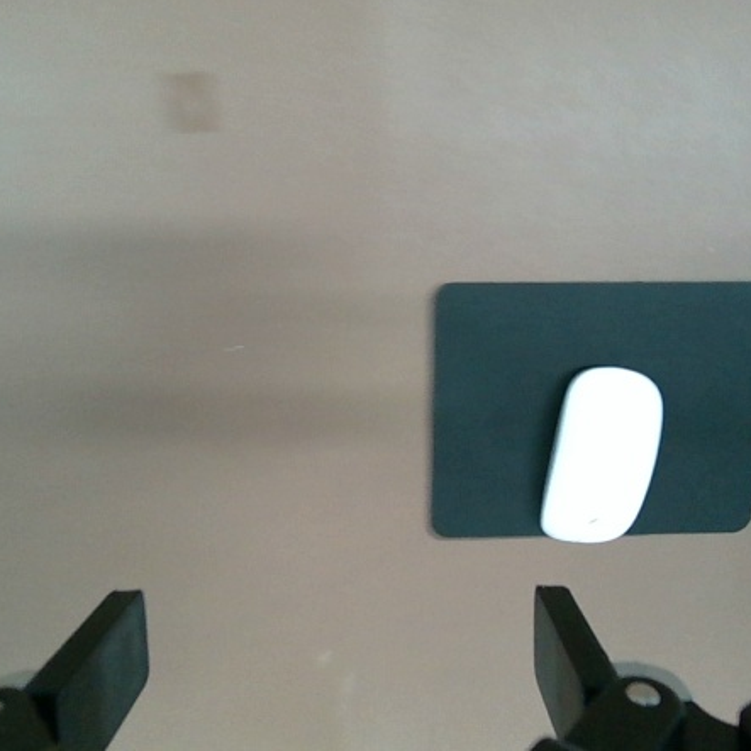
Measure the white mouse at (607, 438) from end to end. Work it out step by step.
Real size ≈ 10.9 cm
Endpoints: (587, 541), (622, 368)
Apparent size = √((622 − 587)² + (541 − 368)²) = 177 px
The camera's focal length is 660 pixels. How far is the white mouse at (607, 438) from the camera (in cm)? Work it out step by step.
Depth = focal length × real size / apparent size = 660 × 10.9 / 177 = 40.6 cm
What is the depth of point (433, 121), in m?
0.351
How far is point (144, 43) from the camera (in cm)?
33.7
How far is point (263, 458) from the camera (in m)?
0.397
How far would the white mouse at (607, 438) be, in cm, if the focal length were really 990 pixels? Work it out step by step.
Depth = focal length × real size / apparent size = 990 × 10.9 / 177 = 61.0 cm
